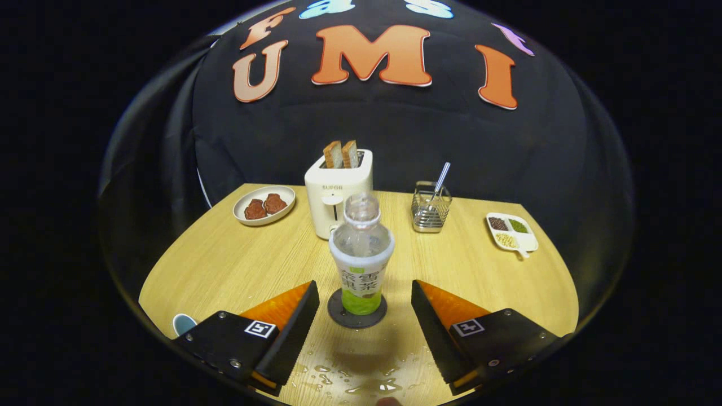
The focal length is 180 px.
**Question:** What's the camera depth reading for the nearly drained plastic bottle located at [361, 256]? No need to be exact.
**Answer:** About 14 cm.

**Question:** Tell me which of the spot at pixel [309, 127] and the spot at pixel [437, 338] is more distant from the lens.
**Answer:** The spot at pixel [309, 127].

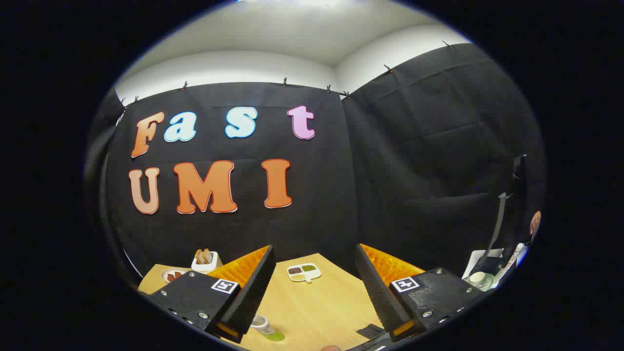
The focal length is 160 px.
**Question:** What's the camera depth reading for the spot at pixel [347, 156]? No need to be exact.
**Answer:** About 111 cm.

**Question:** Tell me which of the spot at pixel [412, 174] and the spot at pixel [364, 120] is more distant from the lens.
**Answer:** The spot at pixel [364, 120].

